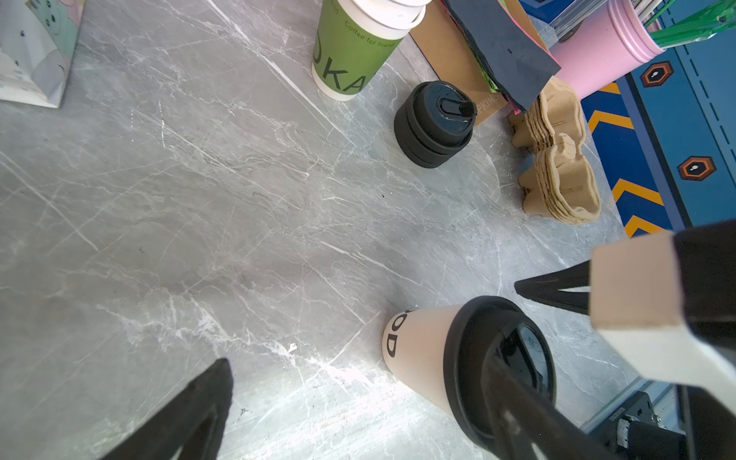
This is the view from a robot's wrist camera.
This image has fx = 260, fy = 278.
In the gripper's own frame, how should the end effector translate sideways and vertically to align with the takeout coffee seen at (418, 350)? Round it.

Move 5 cm right and 8 cm down.

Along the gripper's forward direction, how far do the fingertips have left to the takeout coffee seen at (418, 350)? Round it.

About 8 cm, forward only.

